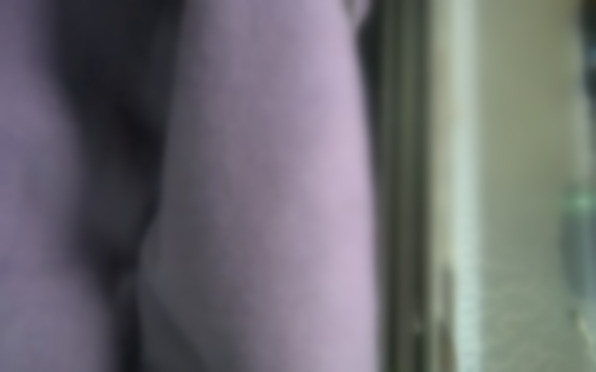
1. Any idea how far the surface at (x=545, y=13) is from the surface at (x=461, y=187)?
Roughly 314 mm
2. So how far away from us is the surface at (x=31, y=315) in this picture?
Roughly 87 mm
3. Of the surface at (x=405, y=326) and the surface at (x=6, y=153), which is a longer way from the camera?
The surface at (x=405, y=326)
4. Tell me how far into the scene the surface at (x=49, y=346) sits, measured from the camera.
Roughly 90 mm
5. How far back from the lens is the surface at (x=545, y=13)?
Roughly 394 mm
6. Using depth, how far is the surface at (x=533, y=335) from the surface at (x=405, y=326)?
Roughly 217 mm
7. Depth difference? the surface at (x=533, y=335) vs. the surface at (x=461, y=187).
Roughly 52 mm
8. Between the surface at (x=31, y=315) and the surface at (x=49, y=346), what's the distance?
Roughly 11 mm
